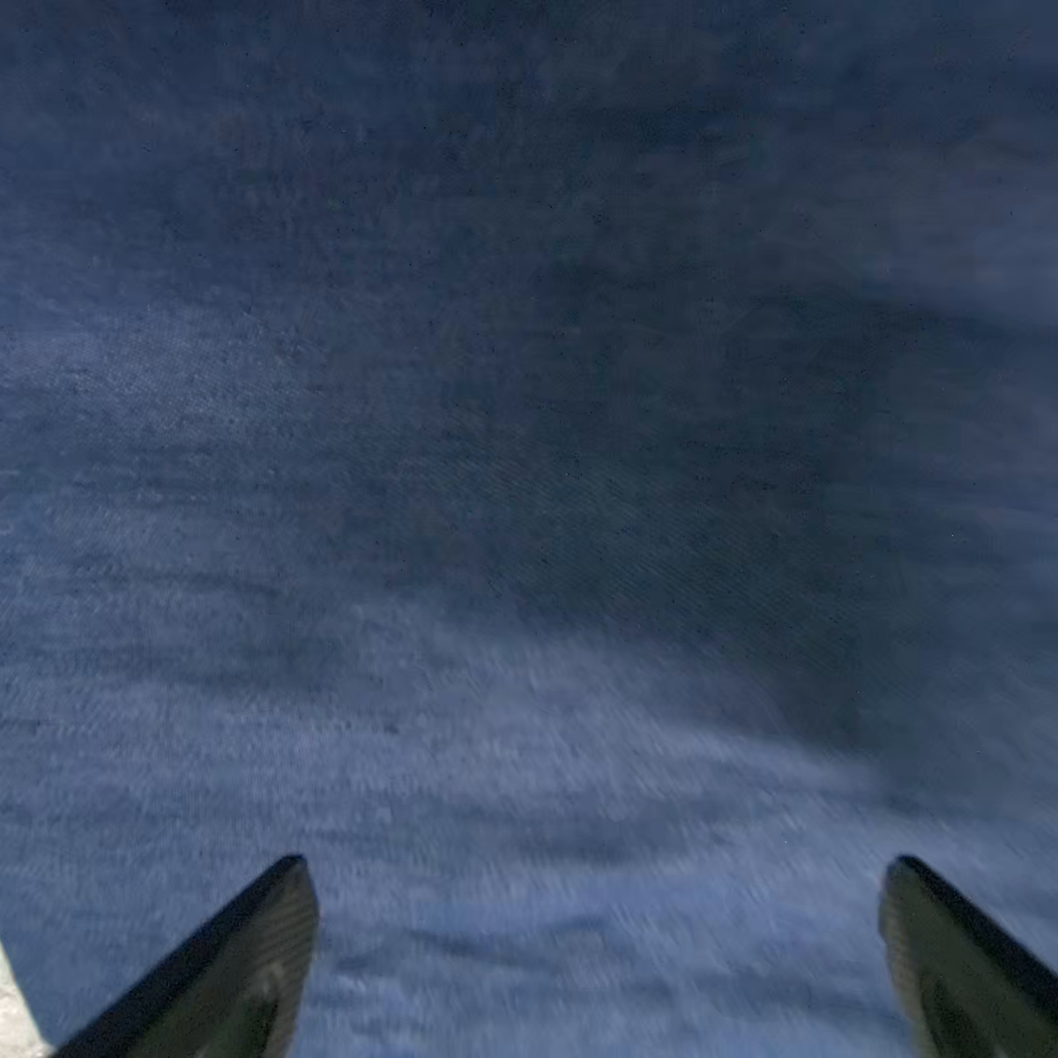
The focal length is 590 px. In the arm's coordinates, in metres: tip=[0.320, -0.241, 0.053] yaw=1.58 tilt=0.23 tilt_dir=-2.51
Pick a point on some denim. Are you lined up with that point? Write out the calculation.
Denim: at (223, 343)
Spot straight below the gripper: (611, 754)
Gap right in the picture ~ -0.067 m
Gap up in the picture ~ 0.079 m
Picture right, in the arm's axes = (cos(yaw), sin(yaw)) = (cos(1.58), sin(1.58)) = (-0.009, 1.000)
Picture up, in the arm's axes = (-sin(yaw), cos(yaw)) = (-1.000, -0.009)
Move = gap right * picture right + gap up * picture up = -0.067 * (-0.009, 1.000) + 0.079 * (-1.000, -0.009) = (-0.078, -0.068) m
Target = tip + move = (0.320, -0.241) + (-0.078, -0.068) = (0.242, -0.309) m
Length of the move = sqrt((-0.078)**2 + (-0.068)**2) = 0.103 m
Lined up (within 0.02 m)? 0.103 >= 0.02, so no
